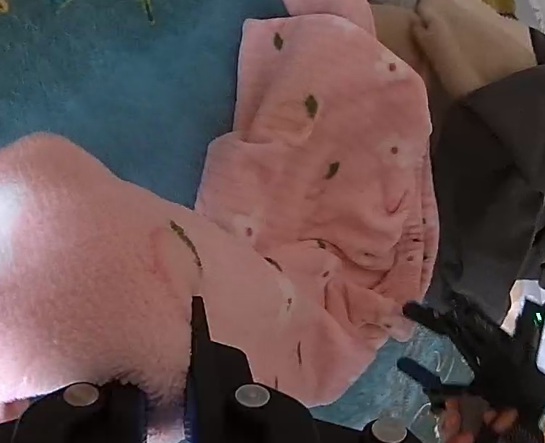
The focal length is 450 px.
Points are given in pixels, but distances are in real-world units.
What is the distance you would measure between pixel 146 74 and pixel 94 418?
0.340m

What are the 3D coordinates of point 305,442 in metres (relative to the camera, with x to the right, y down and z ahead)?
(0.008, 0.039, 0.072)

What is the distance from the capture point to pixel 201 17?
399 millimetres

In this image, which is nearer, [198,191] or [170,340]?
[170,340]

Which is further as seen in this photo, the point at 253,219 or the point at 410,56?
the point at 410,56

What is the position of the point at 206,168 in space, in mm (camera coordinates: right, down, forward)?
(-56, -45, 374)

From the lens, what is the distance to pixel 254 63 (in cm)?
39.1

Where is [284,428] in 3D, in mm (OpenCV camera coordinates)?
(4, 37, 75)

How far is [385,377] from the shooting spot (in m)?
0.539

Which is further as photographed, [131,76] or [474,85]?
[474,85]

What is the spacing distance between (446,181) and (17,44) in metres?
0.490

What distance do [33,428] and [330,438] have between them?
55mm

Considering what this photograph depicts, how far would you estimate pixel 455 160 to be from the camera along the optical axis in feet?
1.688

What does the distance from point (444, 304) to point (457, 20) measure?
1.187ft

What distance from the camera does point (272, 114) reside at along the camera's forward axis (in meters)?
0.373

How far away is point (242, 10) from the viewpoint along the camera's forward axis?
431mm

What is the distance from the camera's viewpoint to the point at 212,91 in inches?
15.84

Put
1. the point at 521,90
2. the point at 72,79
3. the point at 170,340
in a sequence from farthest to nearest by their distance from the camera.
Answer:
the point at 521,90
the point at 72,79
the point at 170,340

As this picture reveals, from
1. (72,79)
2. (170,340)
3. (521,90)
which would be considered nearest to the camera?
(170,340)

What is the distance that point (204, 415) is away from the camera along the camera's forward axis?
8.0 centimetres

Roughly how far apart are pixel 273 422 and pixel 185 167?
325 mm

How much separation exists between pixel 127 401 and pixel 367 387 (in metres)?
0.490

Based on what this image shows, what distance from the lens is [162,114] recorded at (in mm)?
369
